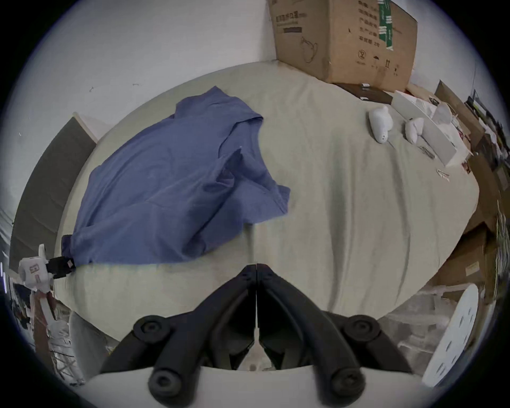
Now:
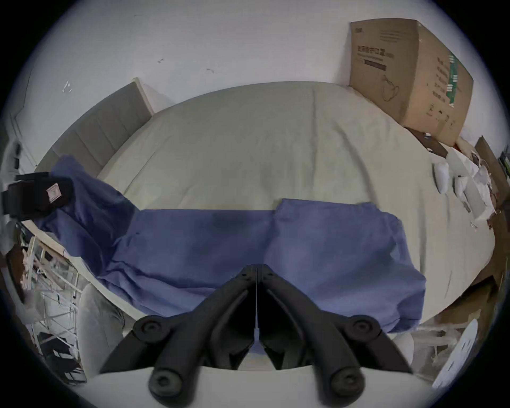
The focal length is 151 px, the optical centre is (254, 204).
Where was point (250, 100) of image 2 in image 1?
[165, 106]
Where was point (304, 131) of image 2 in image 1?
[195, 123]
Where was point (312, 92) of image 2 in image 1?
[227, 76]
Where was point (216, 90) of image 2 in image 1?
[146, 101]
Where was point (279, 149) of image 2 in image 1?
[167, 152]
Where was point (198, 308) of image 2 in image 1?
on the gripper
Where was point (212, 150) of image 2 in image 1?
[124, 170]
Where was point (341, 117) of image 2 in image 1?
[244, 93]
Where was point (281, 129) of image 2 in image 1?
[176, 129]
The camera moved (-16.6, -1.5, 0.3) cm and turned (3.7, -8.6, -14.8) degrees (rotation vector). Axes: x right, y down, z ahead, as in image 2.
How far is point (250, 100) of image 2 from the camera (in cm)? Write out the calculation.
Same point in image 1: (165, 106)
Lens distortion: too large to triangulate
Depth by eye ≈ 54.5 cm
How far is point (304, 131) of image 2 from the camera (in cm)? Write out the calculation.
Same point in image 1: (195, 123)
Lens distortion: too large to triangulate
Depth by eye ≈ 34.0 cm
